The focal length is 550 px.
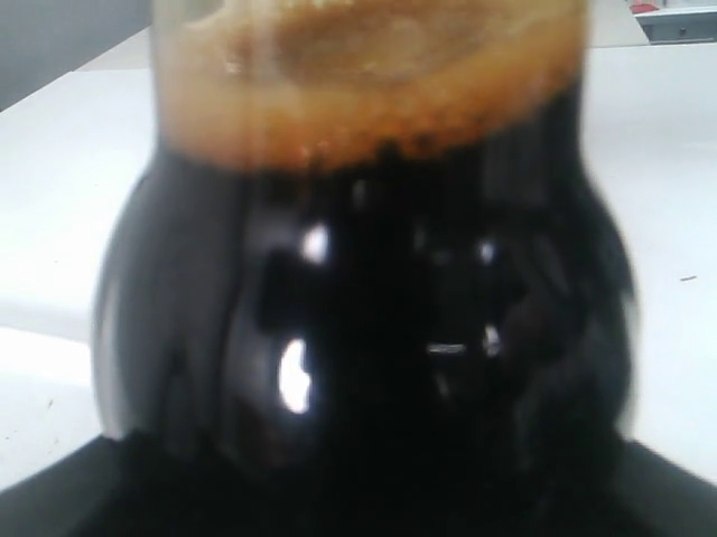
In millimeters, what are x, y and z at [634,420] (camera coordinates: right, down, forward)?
(107, 68, 215)

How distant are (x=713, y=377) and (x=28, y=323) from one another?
0.35m

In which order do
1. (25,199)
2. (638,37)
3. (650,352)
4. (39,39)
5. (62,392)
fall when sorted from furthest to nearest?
(39,39), (638,37), (25,199), (62,392), (650,352)

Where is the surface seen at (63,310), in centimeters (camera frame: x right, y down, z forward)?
(-17.2, 3.9, 32.7)

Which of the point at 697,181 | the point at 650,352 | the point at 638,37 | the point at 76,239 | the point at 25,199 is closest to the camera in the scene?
the point at 650,352

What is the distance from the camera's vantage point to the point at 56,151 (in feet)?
1.69

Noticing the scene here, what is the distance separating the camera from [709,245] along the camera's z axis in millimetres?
287

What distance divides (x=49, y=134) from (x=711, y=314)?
0.57m

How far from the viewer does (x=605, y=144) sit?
389mm

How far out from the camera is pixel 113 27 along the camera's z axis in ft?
4.26

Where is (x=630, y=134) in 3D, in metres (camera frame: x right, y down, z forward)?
(0.194, -0.077, 0.394)

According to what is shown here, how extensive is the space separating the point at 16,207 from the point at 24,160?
3.60 inches

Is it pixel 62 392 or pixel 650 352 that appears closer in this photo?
pixel 650 352

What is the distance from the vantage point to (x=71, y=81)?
692 millimetres

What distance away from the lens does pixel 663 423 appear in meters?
0.21

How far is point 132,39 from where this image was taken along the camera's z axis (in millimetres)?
841

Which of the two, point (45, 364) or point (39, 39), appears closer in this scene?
point (45, 364)

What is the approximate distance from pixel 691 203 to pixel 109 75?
64.9 cm

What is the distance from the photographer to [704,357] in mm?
231

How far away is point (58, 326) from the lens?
0.32 meters

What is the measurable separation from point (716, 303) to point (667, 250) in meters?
0.04

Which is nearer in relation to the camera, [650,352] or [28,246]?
[650,352]

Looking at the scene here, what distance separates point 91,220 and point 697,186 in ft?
1.32
